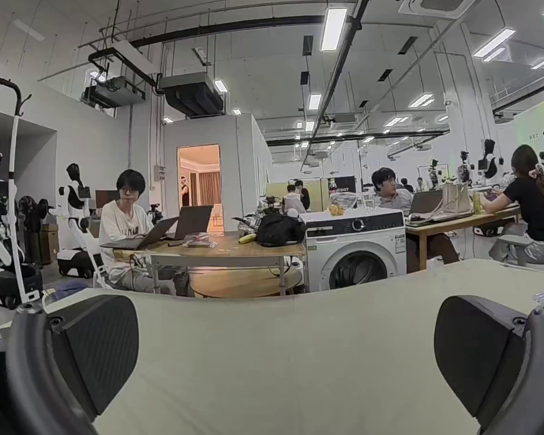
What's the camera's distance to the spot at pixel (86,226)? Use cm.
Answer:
about 321.1 cm
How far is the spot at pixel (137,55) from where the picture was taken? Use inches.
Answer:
about 137.3 in
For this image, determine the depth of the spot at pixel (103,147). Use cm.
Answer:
about 503.6 cm
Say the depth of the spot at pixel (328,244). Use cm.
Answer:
about 147.0 cm
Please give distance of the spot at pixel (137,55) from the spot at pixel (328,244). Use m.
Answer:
about 4.235 m
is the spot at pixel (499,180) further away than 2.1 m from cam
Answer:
yep
